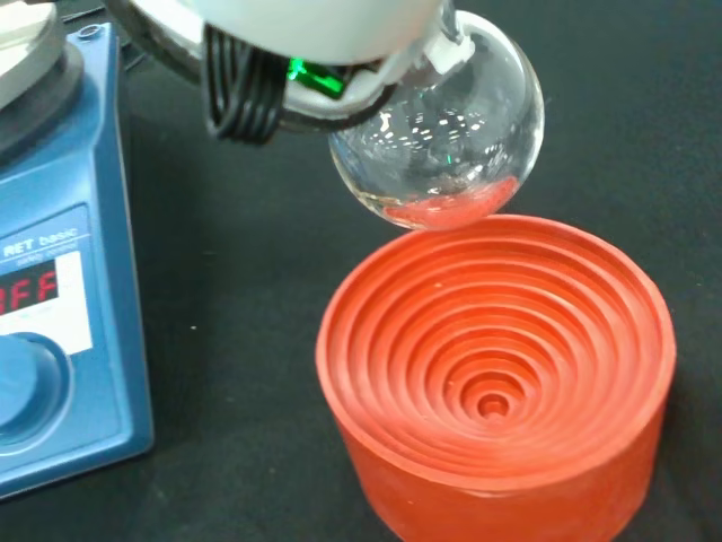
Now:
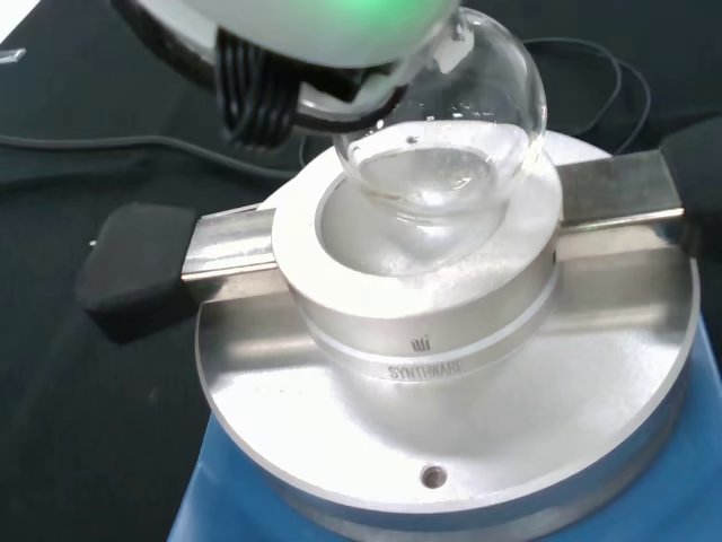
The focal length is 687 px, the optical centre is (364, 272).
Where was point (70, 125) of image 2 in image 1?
out of view
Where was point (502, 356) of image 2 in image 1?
out of view
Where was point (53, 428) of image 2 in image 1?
out of view
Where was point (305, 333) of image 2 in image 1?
out of view
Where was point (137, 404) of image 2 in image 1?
out of view
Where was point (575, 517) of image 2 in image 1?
out of view
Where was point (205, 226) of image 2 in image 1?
out of view
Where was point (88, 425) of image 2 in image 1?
out of view
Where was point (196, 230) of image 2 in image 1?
out of view
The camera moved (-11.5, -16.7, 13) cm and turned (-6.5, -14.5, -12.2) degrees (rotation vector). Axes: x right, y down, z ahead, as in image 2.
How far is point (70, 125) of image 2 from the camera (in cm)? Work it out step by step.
Match in image 1: out of view, so can't triangulate
Depth: about 50.3 cm
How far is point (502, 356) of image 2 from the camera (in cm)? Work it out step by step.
Match in image 1: out of view, so can't triangulate
Depth: about 18.0 cm
